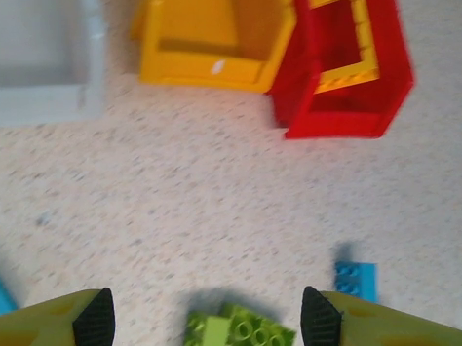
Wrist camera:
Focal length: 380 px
> Considering only down and up in the image, which one backs the gripper off from the green brick seen at (x=256, y=335)?
Up
> Determine whether the green brick seen at (x=256, y=335) lies to the left or right of the gripper fingers in image coordinates.
Right
